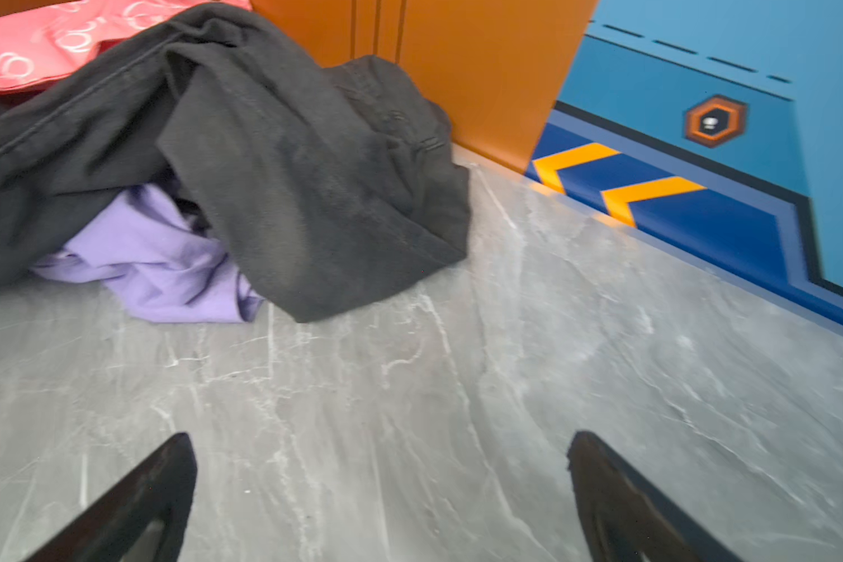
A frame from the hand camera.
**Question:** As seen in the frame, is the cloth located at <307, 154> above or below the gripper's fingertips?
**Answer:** Above.

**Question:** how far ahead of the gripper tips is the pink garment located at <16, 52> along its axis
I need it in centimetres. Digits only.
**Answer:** 27.2

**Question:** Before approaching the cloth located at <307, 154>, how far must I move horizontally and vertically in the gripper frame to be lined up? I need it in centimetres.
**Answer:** 4.4 to the left and 2.5 up

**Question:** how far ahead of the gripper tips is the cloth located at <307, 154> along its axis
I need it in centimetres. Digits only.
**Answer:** 16.7

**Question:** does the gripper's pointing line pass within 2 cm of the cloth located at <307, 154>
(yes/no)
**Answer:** No.

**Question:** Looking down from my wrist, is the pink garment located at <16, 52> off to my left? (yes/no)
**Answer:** Yes.

